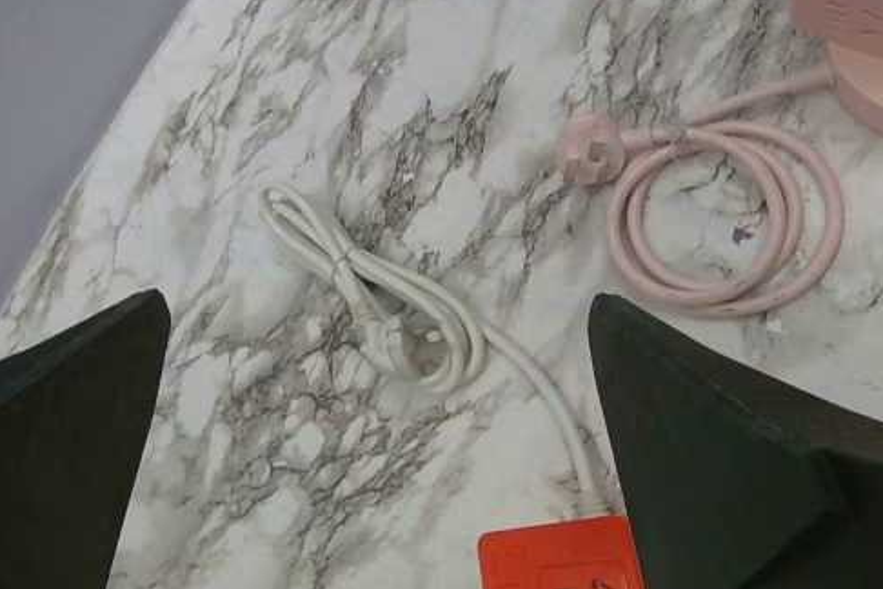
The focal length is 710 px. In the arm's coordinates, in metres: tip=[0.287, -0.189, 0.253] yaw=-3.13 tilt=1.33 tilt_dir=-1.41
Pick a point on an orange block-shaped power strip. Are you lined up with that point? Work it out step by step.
Orange block-shaped power strip: pixel (562, 582)
Where the gripper would land if it went straight down: (638, 434)
Offset right in the picture: about -0.014 m
Offset up in the picture: about -0.059 m
Picture right, in the arm's axes = (cos(yaw), sin(yaw)) = (cos(-3.13), sin(-3.13)) = (-1.000, -0.012)
Picture up, in the arm's axes = (-sin(yaw), cos(yaw)) = (0.012, -1.000)
Move = offset right * picture right + offset up * picture up = -0.014 * (-1.000, -0.012) + (-0.059) * (0.012, -1.000) = (0.013, 0.059) m
Goal = tip + move = (0.287, -0.189) + (0.013, 0.059) = (0.300, -0.130) m
Length of the move = sqrt(0.013^2 + 0.059^2) = 0.060 m
Lined up (within 0.02 m)? 0.060 >= 0.02, so no
